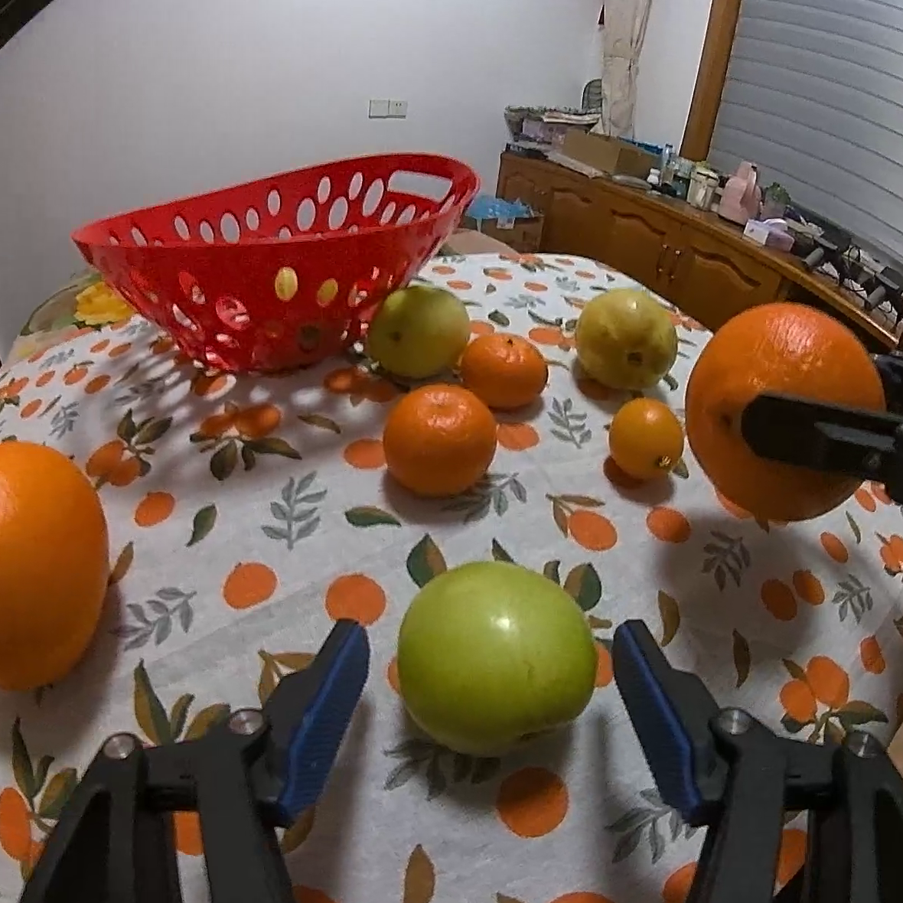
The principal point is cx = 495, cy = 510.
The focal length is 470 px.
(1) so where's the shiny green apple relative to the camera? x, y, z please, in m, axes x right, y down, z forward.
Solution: (0.001, 0.032, 0.097)
